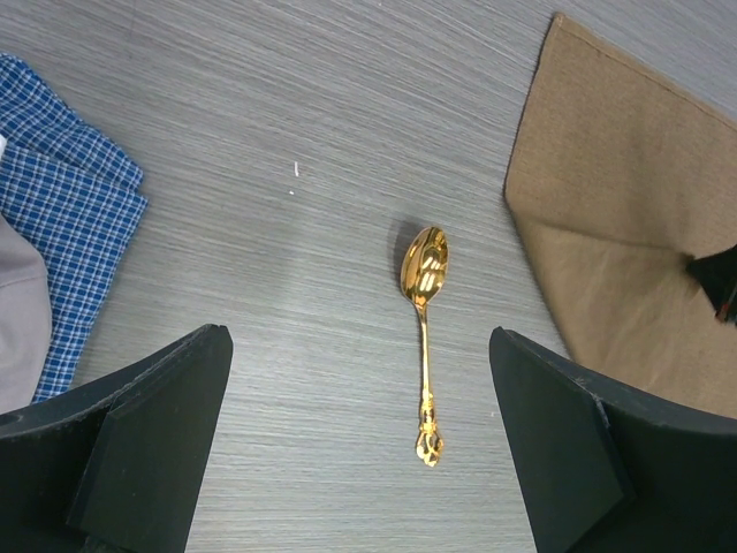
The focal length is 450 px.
Operator: I need the distance from the fingertips to the gold spoon. (in metres) Tell me briefly.
Robot: The gold spoon sits 0.203 metres from the gripper's fingertips.
